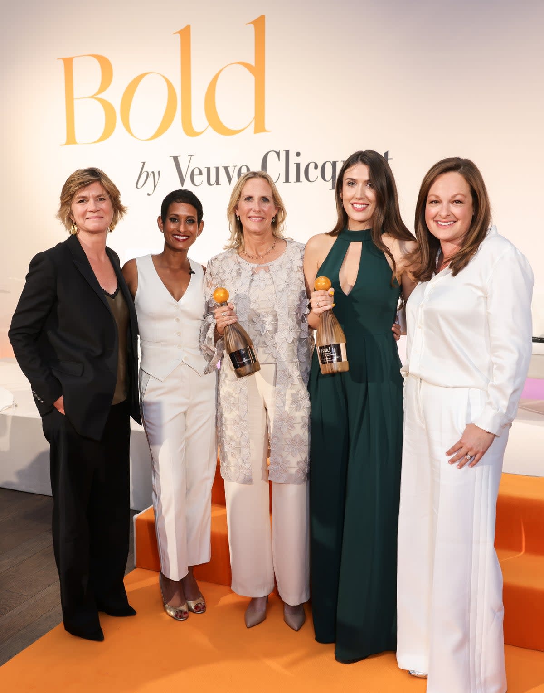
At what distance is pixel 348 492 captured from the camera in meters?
2.35

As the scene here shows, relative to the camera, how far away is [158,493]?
262cm

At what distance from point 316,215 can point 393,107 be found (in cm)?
79

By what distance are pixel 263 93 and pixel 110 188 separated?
1938 millimetres

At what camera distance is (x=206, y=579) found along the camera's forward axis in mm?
3033

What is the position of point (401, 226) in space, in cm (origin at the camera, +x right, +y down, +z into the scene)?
(48, -45, 230)

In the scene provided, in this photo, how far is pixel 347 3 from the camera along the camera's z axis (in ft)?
12.0

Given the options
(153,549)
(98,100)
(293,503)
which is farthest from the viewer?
(98,100)

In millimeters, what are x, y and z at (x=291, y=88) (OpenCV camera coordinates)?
(124, -1631, 3889)

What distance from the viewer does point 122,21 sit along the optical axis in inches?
169

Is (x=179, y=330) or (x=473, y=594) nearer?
(x=473, y=594)

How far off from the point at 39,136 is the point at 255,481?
3.50m

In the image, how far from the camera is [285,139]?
3973 millimetres

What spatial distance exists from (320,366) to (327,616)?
1027 millimetres

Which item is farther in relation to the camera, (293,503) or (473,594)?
(293,503)

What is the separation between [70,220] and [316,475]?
141 centimetres

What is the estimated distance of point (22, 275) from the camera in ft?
16.1

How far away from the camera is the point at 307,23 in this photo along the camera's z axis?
379cm

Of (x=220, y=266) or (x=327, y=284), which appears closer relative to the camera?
(x=327, y=284)

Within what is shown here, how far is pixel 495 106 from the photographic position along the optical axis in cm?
344

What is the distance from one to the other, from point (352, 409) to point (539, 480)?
51.7 inches

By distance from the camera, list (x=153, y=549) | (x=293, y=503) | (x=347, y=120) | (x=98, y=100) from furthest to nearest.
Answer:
(x=98, y=100), (x=347, y=120), (x=153, y=549), (x=293, y=503)

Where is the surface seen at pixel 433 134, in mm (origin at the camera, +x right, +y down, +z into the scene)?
(943, -1238, 3594)
